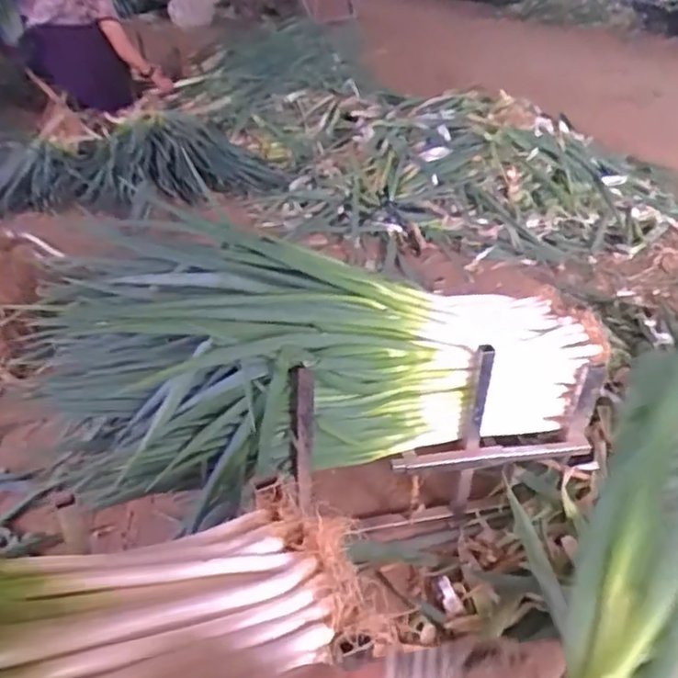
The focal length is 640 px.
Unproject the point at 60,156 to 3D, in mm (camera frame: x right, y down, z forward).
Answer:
(-862, -564, 1994)

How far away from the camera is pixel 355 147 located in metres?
2.446

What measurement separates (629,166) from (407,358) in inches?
82.24

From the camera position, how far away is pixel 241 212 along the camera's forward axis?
7.383ft

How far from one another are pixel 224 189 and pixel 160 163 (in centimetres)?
31.4

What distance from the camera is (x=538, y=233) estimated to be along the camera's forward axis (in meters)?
2.284

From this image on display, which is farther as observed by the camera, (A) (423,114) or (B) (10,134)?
(A) (423,114)

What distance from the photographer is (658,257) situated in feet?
7.114

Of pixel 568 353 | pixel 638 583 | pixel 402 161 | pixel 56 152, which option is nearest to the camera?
pixel 638 583

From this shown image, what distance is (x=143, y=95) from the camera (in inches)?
93.67

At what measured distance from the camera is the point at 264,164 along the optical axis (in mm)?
2442

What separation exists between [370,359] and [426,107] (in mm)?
1751

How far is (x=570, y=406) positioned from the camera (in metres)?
1.183

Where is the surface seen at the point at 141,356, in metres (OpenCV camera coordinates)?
(-0.278, 0.025, 0.906)

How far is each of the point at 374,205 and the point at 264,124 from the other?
0.533 m

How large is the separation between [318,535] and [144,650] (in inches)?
8.76

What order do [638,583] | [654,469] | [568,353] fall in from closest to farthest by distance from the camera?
[638,583], [654,469], [568,353]

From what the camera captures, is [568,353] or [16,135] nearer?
[568,353]

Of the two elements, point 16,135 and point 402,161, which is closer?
point 16,135

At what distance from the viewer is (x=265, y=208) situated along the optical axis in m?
2.240

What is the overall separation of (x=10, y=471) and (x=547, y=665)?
113.8 cm

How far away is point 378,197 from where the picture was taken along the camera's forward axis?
232.2 cm

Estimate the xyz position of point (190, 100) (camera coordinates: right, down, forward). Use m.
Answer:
(-0.569, -0.915, 2.475)
